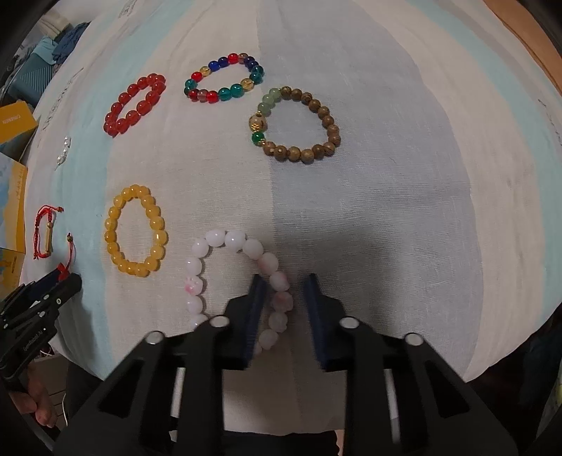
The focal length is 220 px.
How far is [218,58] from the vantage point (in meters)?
0.15

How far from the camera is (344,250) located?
118 millimetres

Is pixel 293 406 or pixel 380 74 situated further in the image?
pixel 380 74

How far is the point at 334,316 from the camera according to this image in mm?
82

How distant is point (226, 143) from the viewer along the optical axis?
0.13 meters

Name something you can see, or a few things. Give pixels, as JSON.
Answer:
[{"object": "pink bead bracelet", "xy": [242, 280]}, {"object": "yellow bead bracelet", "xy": [135, 230]}]

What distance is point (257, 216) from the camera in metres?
0.12

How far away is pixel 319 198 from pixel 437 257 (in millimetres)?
85

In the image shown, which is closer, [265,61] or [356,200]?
[356,200]

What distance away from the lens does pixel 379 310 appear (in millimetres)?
111

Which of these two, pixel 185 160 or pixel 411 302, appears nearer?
pixel 411 302

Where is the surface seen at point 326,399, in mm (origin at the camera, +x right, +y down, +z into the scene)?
(25, 108, 103)

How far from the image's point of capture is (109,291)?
12.3 cm

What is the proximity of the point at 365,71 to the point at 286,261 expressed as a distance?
0.16 meters

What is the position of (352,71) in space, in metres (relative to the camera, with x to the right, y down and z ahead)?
(0.054, -0.129, 0.137)

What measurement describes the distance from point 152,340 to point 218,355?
27mm

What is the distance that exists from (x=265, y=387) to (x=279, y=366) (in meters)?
0.02

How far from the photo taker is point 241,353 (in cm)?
6.3
